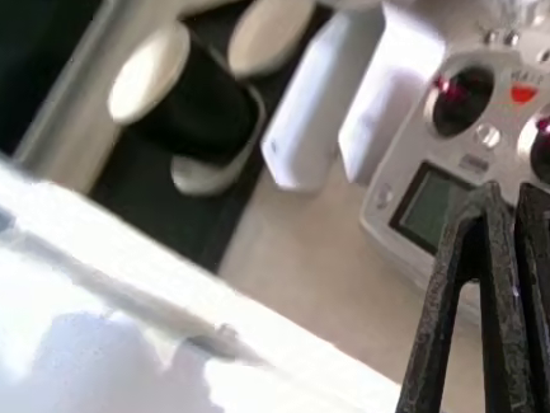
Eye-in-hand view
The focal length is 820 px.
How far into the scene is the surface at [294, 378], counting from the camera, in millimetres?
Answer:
256 mm
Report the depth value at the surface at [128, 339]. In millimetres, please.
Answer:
228 mm
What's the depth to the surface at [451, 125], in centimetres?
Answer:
49.3 cm
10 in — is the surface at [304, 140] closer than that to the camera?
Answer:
no
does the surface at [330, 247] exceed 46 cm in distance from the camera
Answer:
yes
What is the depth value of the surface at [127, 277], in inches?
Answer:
8.7 in
